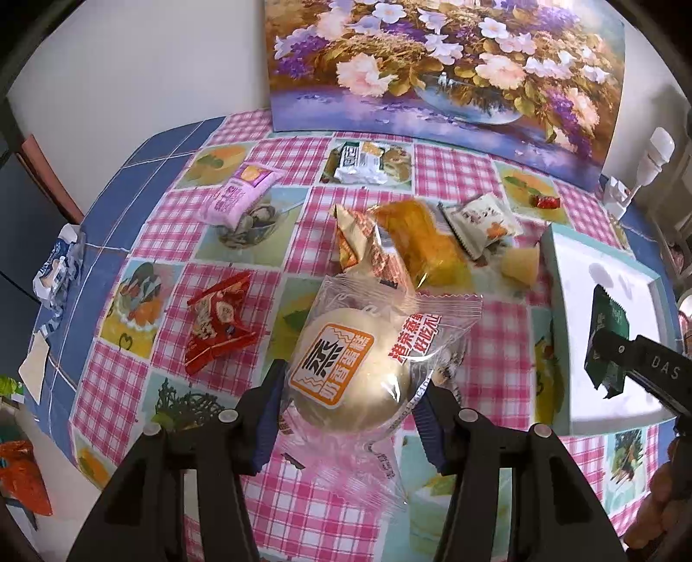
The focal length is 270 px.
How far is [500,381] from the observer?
19.5 cm

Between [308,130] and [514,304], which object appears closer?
[514,304]

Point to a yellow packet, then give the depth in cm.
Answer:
[428, 242], 21.0 cm

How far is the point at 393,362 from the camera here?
92 mm

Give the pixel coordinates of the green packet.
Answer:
[608,324]

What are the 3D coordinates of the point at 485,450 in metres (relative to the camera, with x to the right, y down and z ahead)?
(0.039, 0.043, 0.057)

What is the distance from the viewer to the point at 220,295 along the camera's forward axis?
191 millimetres

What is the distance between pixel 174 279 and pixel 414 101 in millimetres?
404

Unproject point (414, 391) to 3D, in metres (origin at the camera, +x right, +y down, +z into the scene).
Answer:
(0.025, 0.035, 0.090)

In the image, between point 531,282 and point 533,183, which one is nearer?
point 531,282

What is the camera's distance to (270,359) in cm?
21.6

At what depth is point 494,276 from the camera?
24.0 centimetres

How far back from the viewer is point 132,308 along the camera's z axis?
9.70 inches

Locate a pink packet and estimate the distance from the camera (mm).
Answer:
[242, 195], 267 mm

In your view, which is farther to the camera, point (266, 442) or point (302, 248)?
point (302, 248)

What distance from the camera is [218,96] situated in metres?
0.410

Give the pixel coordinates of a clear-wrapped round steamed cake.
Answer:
(350, 372)

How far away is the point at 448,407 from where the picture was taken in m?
0.080

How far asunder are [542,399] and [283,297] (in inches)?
10.45

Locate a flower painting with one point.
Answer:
[446, 65]

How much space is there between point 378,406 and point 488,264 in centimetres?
22.3

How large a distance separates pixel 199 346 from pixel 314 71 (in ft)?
1.314

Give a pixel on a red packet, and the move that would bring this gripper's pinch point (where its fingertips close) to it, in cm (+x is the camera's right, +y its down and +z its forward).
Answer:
[216, 329], offset (-10.0, -0.9, 5.9)
